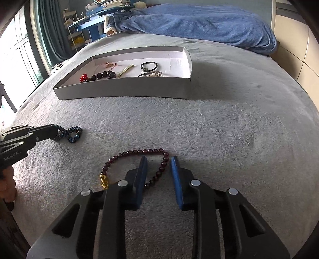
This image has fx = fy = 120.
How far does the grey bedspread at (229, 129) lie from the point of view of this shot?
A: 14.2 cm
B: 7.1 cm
A
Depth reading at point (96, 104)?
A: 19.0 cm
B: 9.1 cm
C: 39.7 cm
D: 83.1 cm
A
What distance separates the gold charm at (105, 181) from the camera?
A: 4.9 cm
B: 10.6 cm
B
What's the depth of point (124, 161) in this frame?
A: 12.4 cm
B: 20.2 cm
A
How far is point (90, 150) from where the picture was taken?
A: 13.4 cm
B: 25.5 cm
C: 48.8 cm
A
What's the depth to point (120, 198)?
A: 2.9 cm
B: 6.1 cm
B
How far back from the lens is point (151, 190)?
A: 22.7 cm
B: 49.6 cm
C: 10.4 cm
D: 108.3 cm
C
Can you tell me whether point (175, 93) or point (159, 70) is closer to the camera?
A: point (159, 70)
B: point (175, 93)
B
